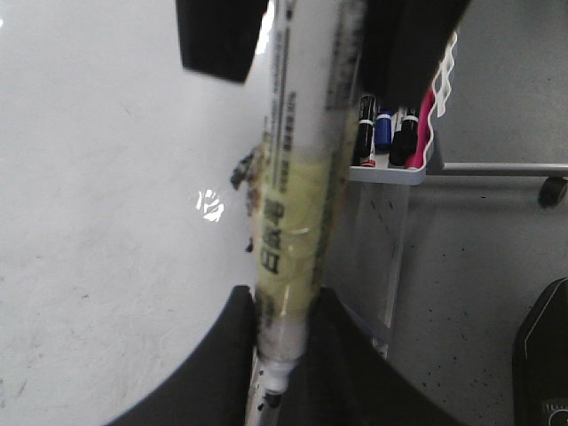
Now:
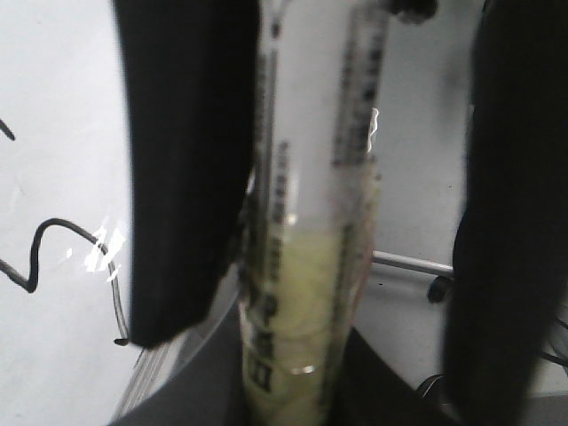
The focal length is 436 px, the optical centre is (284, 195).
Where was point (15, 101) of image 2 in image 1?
[101, 20]
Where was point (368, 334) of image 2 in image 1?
[476, 248]
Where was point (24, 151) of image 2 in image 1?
[120, 66]
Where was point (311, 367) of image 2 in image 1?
moved
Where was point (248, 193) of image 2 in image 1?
moved
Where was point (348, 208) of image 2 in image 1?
moved
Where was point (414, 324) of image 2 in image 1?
[525, 232]
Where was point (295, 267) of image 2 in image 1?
moved
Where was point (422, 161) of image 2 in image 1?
[513, 58]
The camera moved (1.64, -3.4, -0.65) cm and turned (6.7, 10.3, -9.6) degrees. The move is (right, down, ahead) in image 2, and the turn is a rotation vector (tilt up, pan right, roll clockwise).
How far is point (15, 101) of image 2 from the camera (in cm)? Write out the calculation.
In image 1: (101, 20)
Lens distortion: small
Without the rotation = (101, 20) rotated by (-6.7, -10.3, 9.6) degrees = (42, 28)
Disparity in y = 28 − 101 = -73 px
Pixels from centre = 28 − 195 = -167 px
Depth = (focal length × move down − pixels from centre × move ahead) ÷ disparity = (436 × (-3.4) − (-167) × (-0.65)) ÷ (-73) = (-1482.4 − 108.55) ÷ (-73) = -1590.95 ÷ (-73) = 21.8 cm
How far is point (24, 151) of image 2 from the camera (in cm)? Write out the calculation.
In image 1: (120, 66)
Lens distortion: small
Without the rotation = (120, 66) rotated by (-6.7, -10.3, 9.6) degrees = (52, 78)
Disparity in y = 78 − 151 = -73 px
Pixels from centre = 78 − 195 = -117 px
Depth = (focal length × move down − pixels from centre × move ahead) ÷ disparity = (436 × (-3.4) − (-117) × (-0.65)) ÷ (-73) = (-1482.4 − 76.05) ÷ (-73) = -1558.45 ÷ (-73) = 21.3 cm
